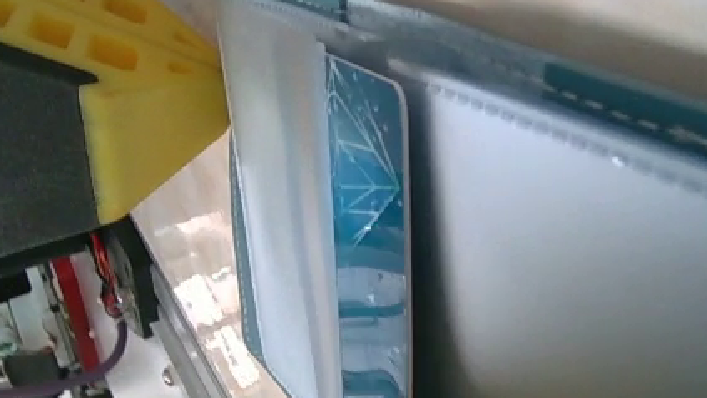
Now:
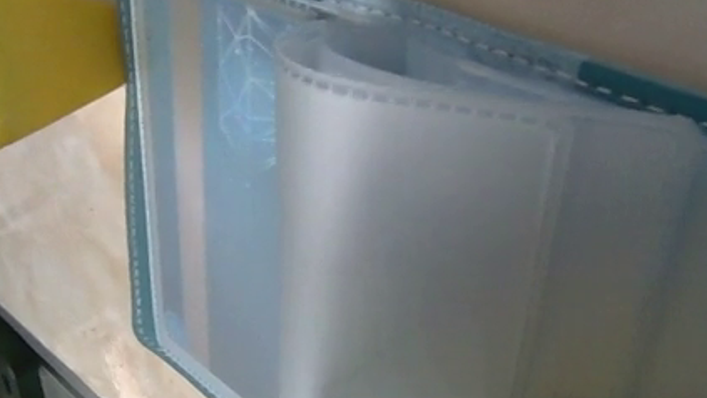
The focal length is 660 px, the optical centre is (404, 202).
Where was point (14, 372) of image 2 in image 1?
[131, 265]
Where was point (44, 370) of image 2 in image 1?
[153, 268]
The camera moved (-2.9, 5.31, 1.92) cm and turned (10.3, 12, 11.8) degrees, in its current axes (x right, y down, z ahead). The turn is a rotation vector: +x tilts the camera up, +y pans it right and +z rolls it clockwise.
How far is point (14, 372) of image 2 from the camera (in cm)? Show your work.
Match in image 1: (131, 265)
Lens distortion: small
Corrected for the turn = (131, 265) rotated by (-10.3, -12, -11.8) degrees = (-30, 484)
Shift in y = 484 - 372 = 112 px
Pixels from centre = 484 - 202 = 282 px
Depth = (focal length * move down - pixels from centre * move ahead) / shift = (660 * 5.31 - 282 * 1.92) / 112 = (3504.6 - 541.44) / 112 = 2963.16 / 112 = 26.5 cm
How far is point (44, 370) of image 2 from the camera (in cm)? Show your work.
Match in image 1: (153, 268)
Lens distortion: small
Corrected for the turn = (153, 268) rotated by (-10.3, -12, -11.8) degrees = (-1, 480)
Shift in y = 480 - 370 = 110 px
Pixels from centre = 480 - 202 = 278 px
Depth = (focal length * move down - pixels from centre * move ahead) / shift = (660 * 5.31 - 278 * 1.92) / 110 = (3504.6 - 533.76) / 110 = 2970.84 / 110 = 27.0 cm
